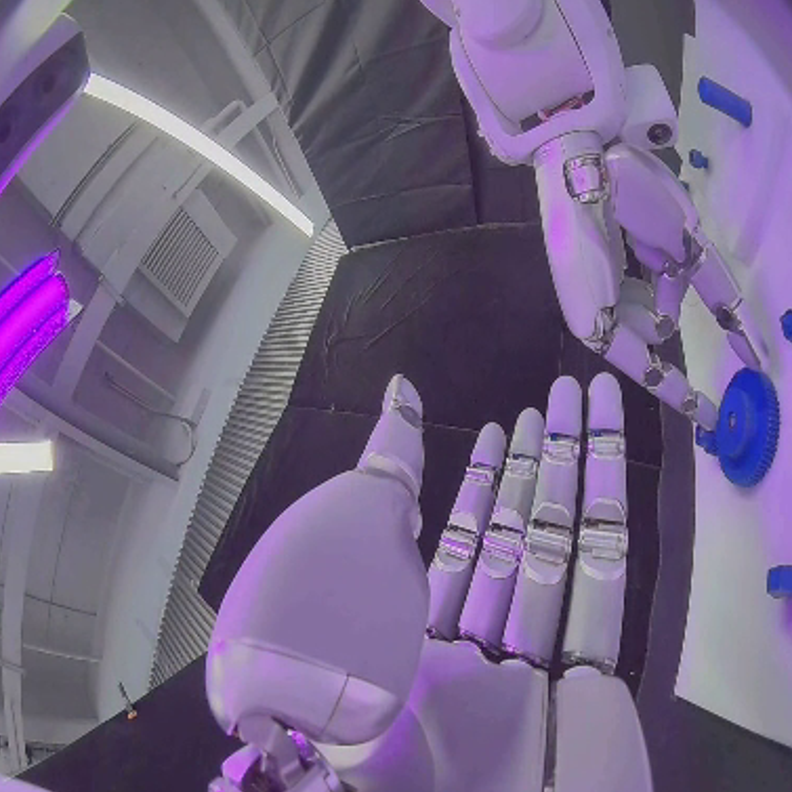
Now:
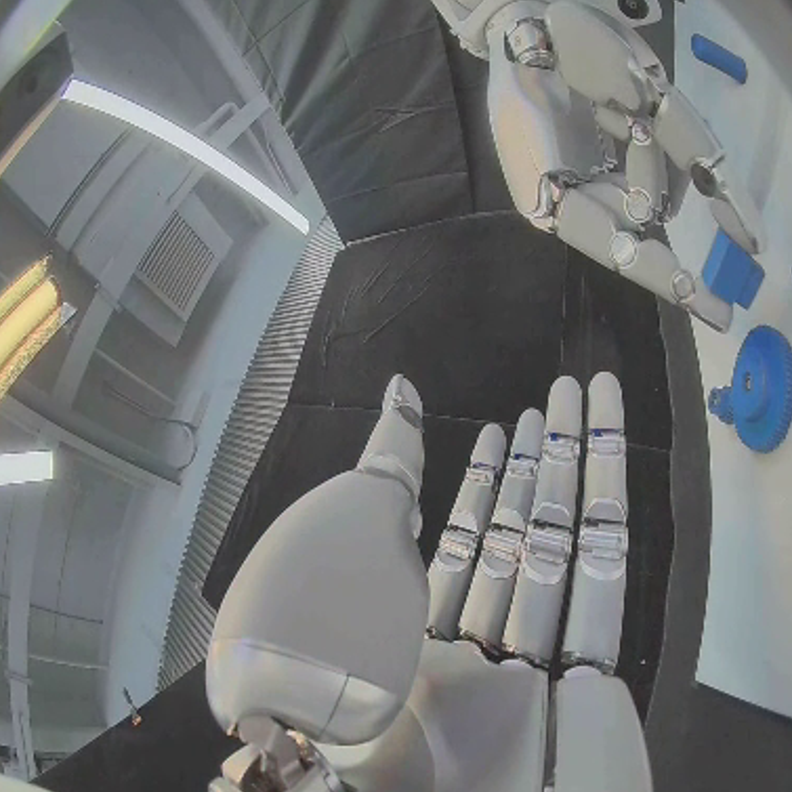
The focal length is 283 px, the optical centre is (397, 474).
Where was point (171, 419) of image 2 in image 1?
[170, 414]
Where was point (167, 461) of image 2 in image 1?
[165, 456]
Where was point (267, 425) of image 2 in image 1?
[267, 425]
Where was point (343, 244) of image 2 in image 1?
[347, 249]
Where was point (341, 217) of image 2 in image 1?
[346, 221]
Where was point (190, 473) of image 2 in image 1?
[188, 470]
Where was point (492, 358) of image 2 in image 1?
[491, 369]
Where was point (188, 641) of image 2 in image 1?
[182, 637]
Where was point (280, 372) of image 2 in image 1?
[281, 373]
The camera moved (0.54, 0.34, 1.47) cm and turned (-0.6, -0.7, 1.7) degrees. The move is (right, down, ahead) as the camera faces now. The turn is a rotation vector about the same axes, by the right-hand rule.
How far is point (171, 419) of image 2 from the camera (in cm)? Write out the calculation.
Match in image 1: (170, 414)
Lens distortion: too large to triangulate
Depth ≈ 156.8 cm
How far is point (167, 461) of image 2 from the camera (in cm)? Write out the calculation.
Match in image 1: (165, 456)
Lens distortion: too large to triangulate
Depth ≈ 148.7 cm
